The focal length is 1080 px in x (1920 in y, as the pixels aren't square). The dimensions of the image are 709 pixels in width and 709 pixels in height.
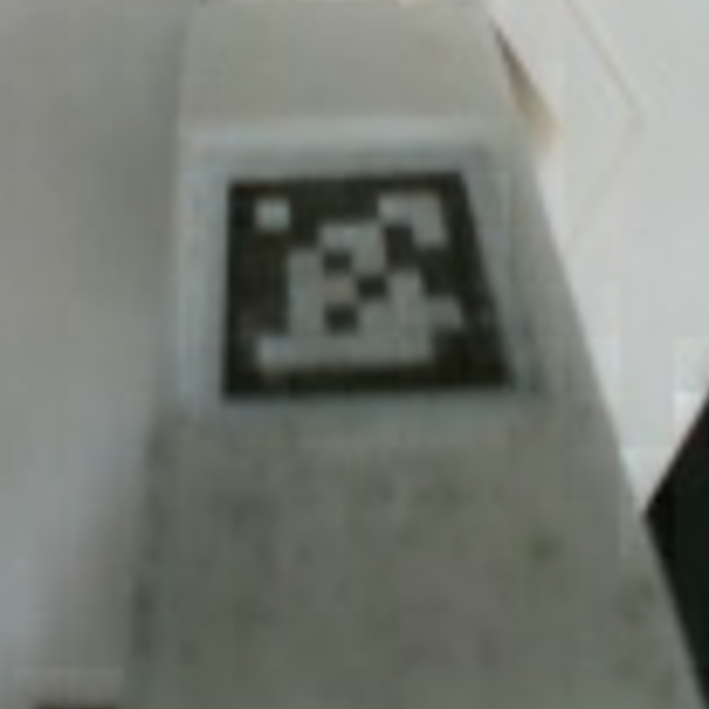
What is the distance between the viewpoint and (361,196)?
0.09 metres

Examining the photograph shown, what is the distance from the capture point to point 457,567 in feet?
0.23

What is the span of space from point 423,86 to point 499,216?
1.5 centimetres

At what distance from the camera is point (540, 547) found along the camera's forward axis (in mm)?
71

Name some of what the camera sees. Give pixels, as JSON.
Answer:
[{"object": "leg", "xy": [375, 340]}]

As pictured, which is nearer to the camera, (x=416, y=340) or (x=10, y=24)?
(x=416, y=340)

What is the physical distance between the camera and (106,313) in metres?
0.16

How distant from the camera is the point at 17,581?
16.2 cm

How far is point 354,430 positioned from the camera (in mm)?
77

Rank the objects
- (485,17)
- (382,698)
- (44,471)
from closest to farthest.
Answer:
(382,698) < (485,17) < (44,471)

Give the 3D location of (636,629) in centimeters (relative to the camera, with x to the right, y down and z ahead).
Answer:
(1.7, 0.9, 6.7)

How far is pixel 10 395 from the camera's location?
157mm

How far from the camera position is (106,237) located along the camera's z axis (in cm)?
15.4

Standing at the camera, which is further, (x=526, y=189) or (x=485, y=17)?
(x=485, y=17)

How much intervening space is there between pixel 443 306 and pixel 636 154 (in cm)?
5.4

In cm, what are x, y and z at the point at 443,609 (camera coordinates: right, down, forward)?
(0.5, 0.9, 6.8)

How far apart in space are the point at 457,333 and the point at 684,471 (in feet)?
0.32
